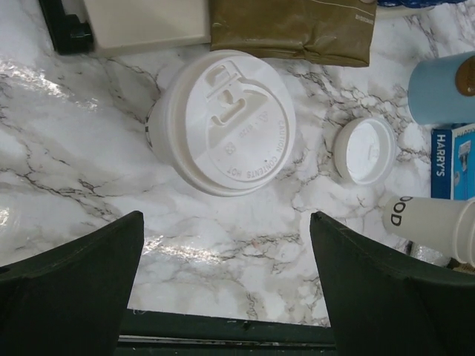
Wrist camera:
The distance from the fingertips to the white lid located at (x=365, y=144) is 12 inches.
